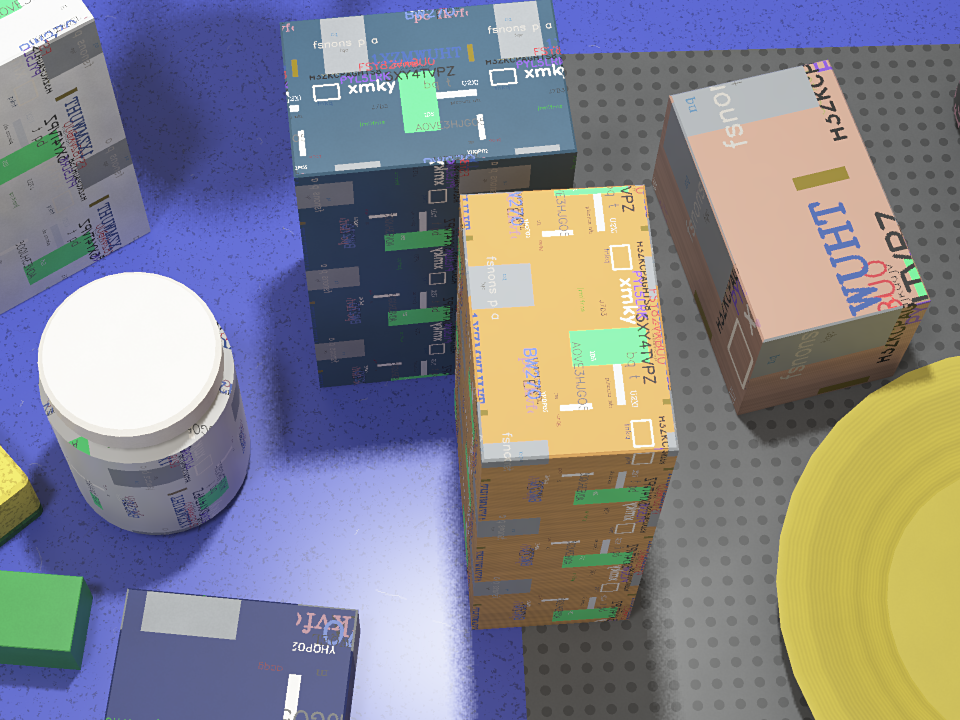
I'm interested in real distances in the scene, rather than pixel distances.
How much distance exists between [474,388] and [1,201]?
0.235m

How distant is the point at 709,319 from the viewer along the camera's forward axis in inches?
32.14

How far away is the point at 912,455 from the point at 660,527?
108 mm

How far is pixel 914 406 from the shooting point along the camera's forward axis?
798 millimetres

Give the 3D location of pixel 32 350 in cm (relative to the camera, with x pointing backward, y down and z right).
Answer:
(-81.6, -0.4, -18.8)

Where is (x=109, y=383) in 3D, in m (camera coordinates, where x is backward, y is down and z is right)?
(-0.700, 0.008, -0.134)

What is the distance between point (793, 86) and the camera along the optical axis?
0.797m

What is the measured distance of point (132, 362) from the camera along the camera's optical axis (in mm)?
704

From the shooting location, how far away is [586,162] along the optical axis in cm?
86.2

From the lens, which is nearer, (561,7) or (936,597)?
(936,597)

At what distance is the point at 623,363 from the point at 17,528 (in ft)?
0.932

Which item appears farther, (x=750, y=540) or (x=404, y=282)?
(x=750, y=540)

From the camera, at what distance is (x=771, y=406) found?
812 mm

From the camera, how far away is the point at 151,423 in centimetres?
69.4

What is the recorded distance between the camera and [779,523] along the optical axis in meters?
0.790

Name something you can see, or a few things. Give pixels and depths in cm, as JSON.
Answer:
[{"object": "box", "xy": [559, 403], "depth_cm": 61.9}]

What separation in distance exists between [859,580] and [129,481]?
28.9 cm

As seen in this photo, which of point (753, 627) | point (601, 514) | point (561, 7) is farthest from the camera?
point (561, 7)
